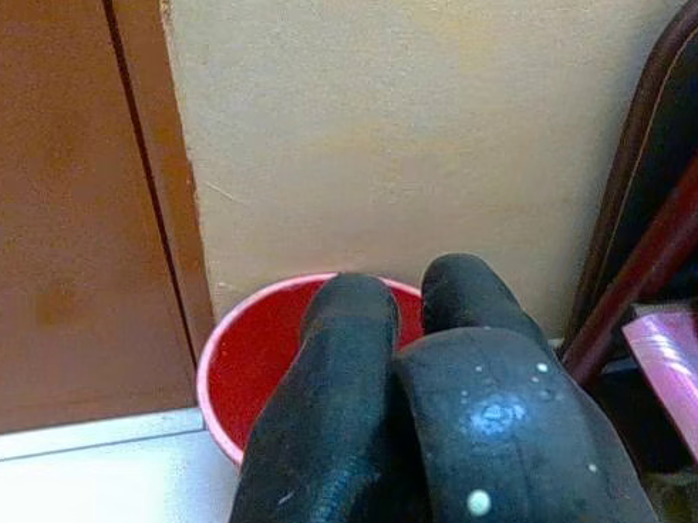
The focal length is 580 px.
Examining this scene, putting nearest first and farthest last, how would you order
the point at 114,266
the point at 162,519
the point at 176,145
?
the point at 176,145
the point at 114,266
the point at 162,519

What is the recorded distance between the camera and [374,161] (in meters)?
0.559

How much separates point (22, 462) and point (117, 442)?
0.122 meters

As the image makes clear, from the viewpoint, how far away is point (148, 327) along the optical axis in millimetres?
705

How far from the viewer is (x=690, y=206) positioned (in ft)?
1.666

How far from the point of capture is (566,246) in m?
0.697

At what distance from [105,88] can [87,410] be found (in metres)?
0.513

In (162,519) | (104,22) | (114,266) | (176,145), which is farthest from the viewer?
(162,519)

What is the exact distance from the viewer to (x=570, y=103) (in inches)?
21.44

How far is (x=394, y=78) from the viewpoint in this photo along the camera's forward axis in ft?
1.633

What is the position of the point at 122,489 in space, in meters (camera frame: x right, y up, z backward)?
(-0.300, -0.304, -0.774)

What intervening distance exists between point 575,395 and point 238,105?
18.57 inches

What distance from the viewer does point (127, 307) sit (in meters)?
0.670

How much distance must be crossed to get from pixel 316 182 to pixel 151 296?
0.244m

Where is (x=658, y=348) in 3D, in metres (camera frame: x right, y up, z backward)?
(0.302, -0.085, -0.548)

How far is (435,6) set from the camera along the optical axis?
1.498 ft

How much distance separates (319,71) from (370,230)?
19.6cm

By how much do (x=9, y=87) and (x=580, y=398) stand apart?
0.509 m

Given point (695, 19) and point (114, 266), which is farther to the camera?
point (114, 266)

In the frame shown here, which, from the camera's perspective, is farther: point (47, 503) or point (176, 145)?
point (47, 503)

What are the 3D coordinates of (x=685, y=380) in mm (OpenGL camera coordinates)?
(314, -111, -523)

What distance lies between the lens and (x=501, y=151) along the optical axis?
0.572 metres

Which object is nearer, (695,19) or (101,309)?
(695,19)
